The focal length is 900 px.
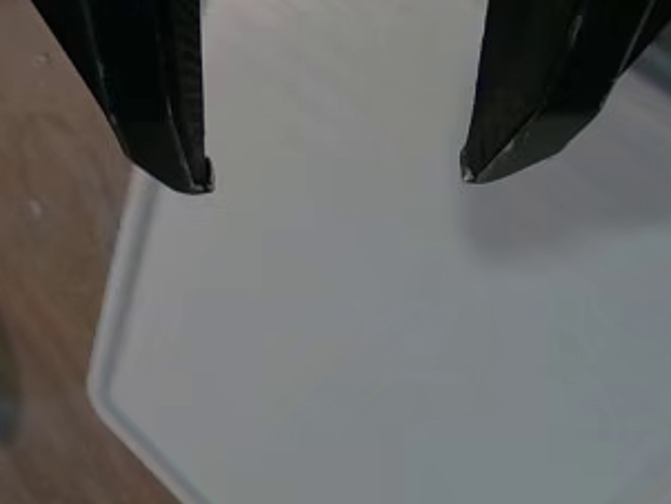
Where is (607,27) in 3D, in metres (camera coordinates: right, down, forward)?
(0.022, -0.018, 0.076)

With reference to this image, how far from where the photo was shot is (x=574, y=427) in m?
0.192

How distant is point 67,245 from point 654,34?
0.325m

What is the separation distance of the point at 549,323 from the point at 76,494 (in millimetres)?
331

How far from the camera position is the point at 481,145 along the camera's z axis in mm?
100

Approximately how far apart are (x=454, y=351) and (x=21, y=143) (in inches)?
9.31

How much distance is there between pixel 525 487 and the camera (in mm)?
208

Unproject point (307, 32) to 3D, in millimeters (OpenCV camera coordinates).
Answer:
(-6, -46, 189)

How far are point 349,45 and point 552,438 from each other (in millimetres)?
94

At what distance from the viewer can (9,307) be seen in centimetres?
42.4

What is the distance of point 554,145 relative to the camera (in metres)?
0.092

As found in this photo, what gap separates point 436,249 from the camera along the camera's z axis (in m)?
0.193

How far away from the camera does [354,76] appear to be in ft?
0.610

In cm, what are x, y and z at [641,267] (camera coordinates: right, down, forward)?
(5.5, 0.3, 16.6)

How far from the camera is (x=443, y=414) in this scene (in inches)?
8.39

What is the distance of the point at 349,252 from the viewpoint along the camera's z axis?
0.680 ft
